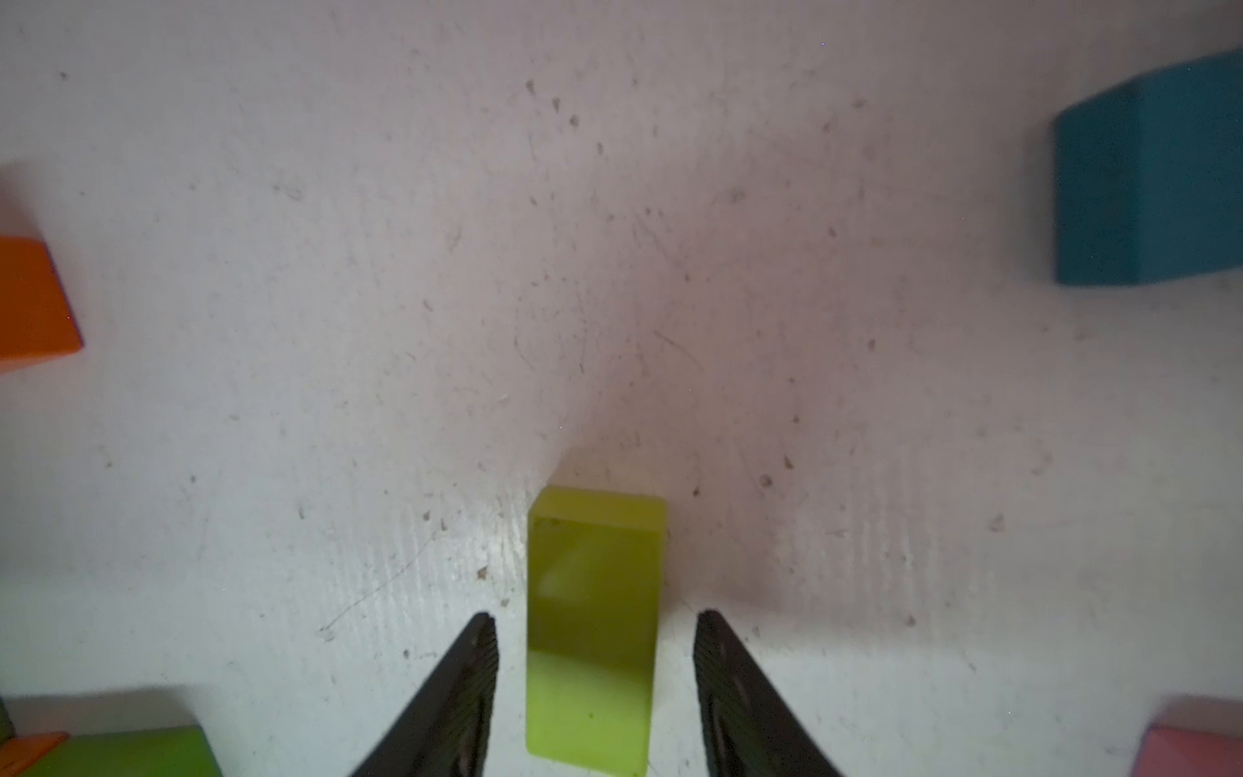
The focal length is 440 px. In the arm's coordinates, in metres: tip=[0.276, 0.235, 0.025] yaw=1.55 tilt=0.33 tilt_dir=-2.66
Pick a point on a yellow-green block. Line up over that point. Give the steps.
Yellow-green block: pixel (593, 532)
Where the gripper would land: (606, 636)
Gap right in the image ≈ -0.002 m
Gap up in the image ≈ 0.023 m
Image right, in the arm's axes = (cos(yaw), sin(yaw)) = (cos(1.55), sin(1.55)) = (0.021, 1.000)
Image up, in the arm's axes = (-sin(yaw), cos(yaw)) = (-1.000, 0.021)
Move = gap right * image right + gap up * image up = -0.002 * (0.021, 1.000) + 0.023 * (-1.000, 0.021) = (-0.023, -0.002) m
New position = tip + move = (0.276, 0.235) + (-0.023, -0.002) = (0.253, 0.233) m
Length of the move = sqrt((-0.023)^2 + (-0.002)^2) = 0.023 m
Lined up already (within 0.02 m)? 0.023 >= 0.02, so no
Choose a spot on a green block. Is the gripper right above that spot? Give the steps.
Green block: pixel (183, 748)
Where the gripper would land: (606, 636)
Gap right in the image ≈ -0.137 m
Gap up in the image ≈ -0.064 m
Image right, in the arm's axes = (cos(yaw), sin(yaw)) = (cos(1.55), sin(1.55)) = (0.021, 1.000)
Image up, in the arm's axes = (-sin(yaw), cos(yaw)) = (-1.000, 0.021)
Move = gap right * image right + gap up * image up = -0.137 * (0.021, 1.000) + (-0.064) * (-1.000, 0.021) = (0.061, -0.138) m
New position = tip + move = (0.276, 0.235) + (0.061, -0.138) = (0.337, 0.097) m
Length of the move = sqrt(0.061^2 + (-0.138)^2) = 0.151 m
Lined up (within 0.02 m)? 0.151 >= 0.02, so no
